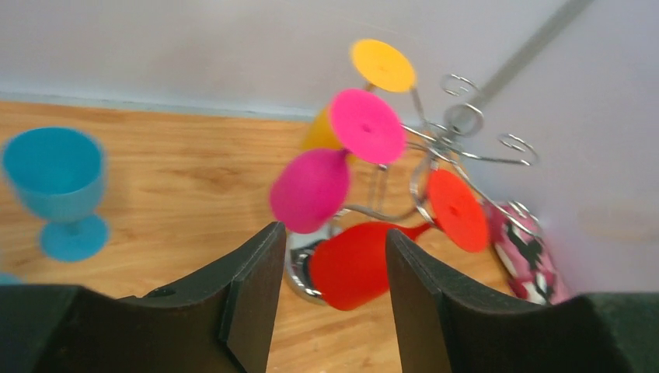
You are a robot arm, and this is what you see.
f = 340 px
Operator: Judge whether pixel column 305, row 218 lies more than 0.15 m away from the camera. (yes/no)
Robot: Yes.
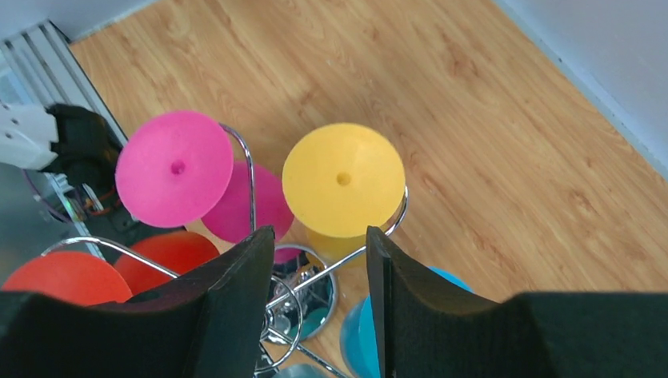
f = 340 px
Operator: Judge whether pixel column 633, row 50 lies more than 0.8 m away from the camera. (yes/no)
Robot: No.
